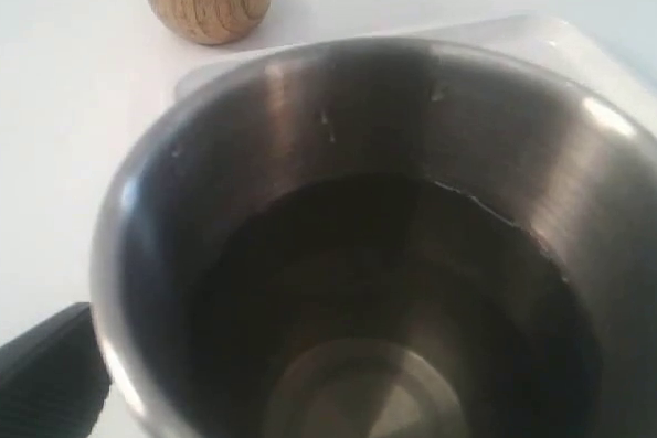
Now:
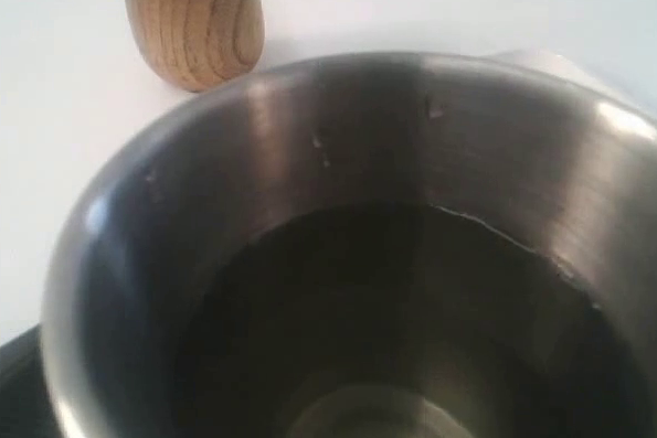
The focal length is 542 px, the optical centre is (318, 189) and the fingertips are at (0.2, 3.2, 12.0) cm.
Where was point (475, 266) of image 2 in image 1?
[464, 234]
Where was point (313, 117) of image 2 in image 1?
[322, 96]
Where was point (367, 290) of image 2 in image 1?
[364, 250]
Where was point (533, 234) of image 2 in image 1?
[516, 211]
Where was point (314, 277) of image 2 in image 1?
[315, 237]
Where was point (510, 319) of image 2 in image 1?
[492, 282]
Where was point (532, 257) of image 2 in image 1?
[513, 231]
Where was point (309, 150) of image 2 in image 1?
[317, 127]
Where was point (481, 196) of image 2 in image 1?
[474, 174]
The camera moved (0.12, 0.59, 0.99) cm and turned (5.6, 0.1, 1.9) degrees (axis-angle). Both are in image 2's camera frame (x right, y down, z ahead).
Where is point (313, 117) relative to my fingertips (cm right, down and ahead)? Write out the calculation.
Match in image 1: (322, 96)
Lens distortion: small
With the camera's turn undone = (322, 96) rotated by (-5.6, -0.1, -1.9) degrees = (319, 150)
Shift in y = 150 - 117 = 33 px
Pixels from centre = 150 - 189 = -39 px
Depth = (focal length * move down - pixels from centre * move ahead) / shift = (542 * 0.59 - (-39) * 0.99) / 33 = (319.78 - (-38.61)) / 33 = 358.39 / 33 = 10.9 cm
Right of the camera = (x - centre x) * depth / focal length = (313 - 318) * 10.9 / 542 = -0.1 cm
Down from the camera = (y - centre y) * depth / focal length = (117 - 189) * 10.9 / 542 = -1.4 cm
From the fingertips = (right, down, depth) - fingertips = (-0.1, -1.4, 10.9) - (0.2, 3.2, 12.0) = (-0.3, -4.6, -1.1) cm
Is that point where the fingertips would close? no
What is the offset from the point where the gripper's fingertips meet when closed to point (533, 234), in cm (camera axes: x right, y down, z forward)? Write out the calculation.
Match in image 1: (516, 211)
Lens distortion: small
With the camera's turn undone = (516, 211) rotated by (-5.6, -0.1, -1.9) degrees = (518, 258)
Shift in y = 258 - 234 = 24 px
Pixels from centre = 258 - 189 = 69 px
Depth = (focal length * move down - pixels from centre * move ahead) / shift = (542 * 0.59 - 69 * 0.99) / 24 = (319.78 - 68.31) / 24 = 251.47 / 24 = 10.5 cm
Right of the camera = (x - centre x) * depth / focal length = (533 - 318) * 10.5 / 542 = 4.2 cm
Down from the camera = (y - centre y) * depth / focal length = (234 - 189) * 10.5 / 542 = 0.9 cm
From the fingertips = (right, down, depth) - fingertips = (4.2, 0.9, 10.5) - (0.2, 3.2, 12.0) = (4.0, -2.3, -1.5) cm
Is that point where the fingertips would close? no
